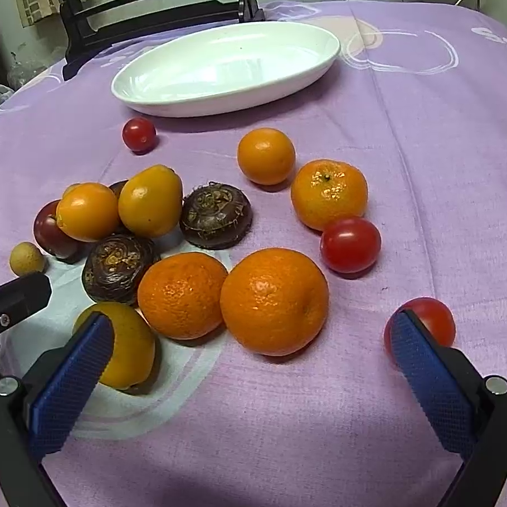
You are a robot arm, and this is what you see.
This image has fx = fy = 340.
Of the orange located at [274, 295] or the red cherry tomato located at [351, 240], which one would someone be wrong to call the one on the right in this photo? the orange
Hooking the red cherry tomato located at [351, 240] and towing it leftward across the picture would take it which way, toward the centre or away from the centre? toward the centre
